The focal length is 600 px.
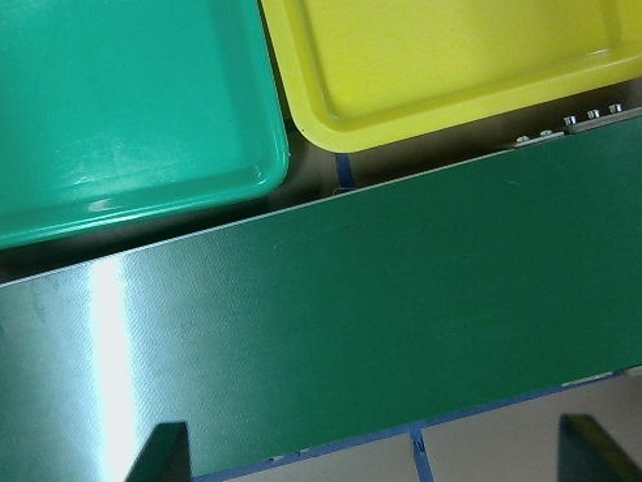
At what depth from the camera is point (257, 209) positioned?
1.439 feet

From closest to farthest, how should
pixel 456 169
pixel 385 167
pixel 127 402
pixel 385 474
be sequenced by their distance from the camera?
pixel 456 169
pixel 127 402
pixel 385 167
pixel 385 474

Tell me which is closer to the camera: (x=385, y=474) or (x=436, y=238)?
(x=436, y=238)

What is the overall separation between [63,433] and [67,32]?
27.2cm

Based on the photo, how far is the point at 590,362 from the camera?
0.377 metres

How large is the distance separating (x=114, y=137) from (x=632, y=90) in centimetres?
37.0

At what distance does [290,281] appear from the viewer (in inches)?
14.89

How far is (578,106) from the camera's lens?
0.422 meters

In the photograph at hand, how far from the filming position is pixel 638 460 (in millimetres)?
458

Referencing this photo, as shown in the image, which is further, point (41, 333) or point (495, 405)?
point (495, 405)

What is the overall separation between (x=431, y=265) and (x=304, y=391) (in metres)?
0.112

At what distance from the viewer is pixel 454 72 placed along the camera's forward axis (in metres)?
0.418

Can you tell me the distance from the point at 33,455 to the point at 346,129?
0.960 feet

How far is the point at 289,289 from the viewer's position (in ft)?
1.243

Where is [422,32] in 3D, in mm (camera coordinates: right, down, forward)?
(71, -146, 414)

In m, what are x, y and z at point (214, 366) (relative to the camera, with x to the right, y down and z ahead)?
(-0.067, 0.079, 0.387)

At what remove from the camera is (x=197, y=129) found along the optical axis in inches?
16.86

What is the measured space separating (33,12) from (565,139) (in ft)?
1.213

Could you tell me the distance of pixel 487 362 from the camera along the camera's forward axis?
38.0cm

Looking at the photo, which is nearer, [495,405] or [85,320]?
[85,320]

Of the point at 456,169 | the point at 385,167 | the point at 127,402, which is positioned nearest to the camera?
the point at 456,169

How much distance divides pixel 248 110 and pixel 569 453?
1.089ft

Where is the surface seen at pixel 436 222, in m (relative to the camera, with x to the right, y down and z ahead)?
(0.071, -0.011, 0.371)
